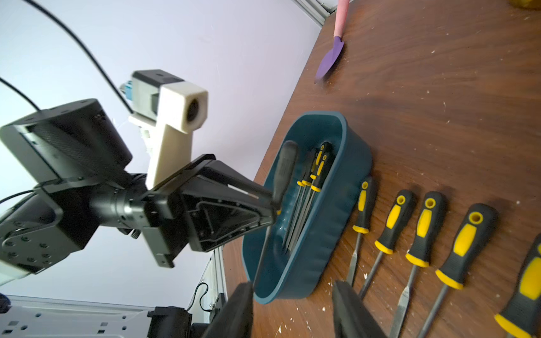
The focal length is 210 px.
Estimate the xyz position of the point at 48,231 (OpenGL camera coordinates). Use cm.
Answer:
(-19.6, -5.1, -19.6)

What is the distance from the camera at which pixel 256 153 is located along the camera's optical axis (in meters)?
0.69

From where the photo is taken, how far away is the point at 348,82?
0.38 m

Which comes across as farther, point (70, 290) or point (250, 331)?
point (70, 290)

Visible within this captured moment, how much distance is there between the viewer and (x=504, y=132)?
6.31 inches

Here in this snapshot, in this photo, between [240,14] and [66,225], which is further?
[240,14]

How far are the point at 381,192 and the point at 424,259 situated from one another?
0.08m

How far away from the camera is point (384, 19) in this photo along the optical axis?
35.7cm

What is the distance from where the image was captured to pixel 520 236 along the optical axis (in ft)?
0.43

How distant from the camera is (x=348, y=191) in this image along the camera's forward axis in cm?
25.0

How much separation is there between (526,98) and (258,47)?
0.60m

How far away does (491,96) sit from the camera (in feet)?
0.58

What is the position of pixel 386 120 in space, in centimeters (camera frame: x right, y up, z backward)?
(15.3, 6.0, -27.3)

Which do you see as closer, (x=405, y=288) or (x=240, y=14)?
(x=405, y=288)

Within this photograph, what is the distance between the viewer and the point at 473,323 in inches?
5.43

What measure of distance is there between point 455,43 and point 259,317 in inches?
17.89

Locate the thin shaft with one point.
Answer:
(261, 255)

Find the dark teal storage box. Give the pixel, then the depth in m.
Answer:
(331, 245), 0.261 m

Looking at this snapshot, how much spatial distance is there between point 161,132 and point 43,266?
0.19 meters
